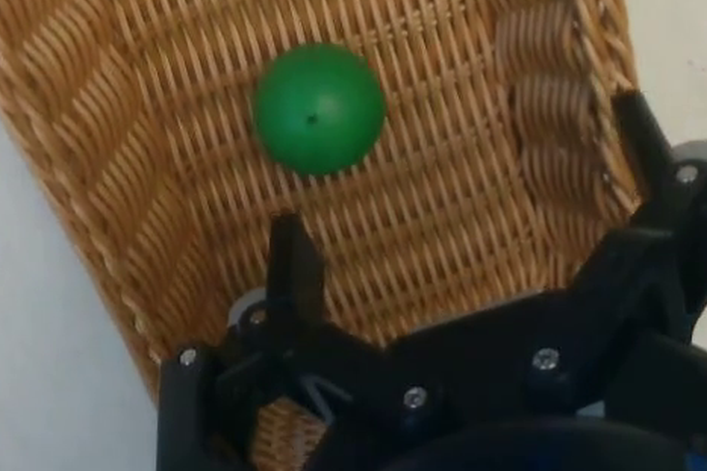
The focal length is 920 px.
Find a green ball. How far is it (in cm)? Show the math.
Pixel: (318, 105)
Edges: (255, 130), (380, 88)
Size in pixels = sqrt((380 - 255)^2 + (130 - 88)^2) = 132 px
Physical size ≈ 4.6 cm
Distance from the camera = focal length * physical size / size in pixels = 920 * 4.6 / 132 = 32.1 cm
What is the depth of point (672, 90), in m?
0.35
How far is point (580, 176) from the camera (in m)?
0.32
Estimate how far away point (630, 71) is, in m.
0.29
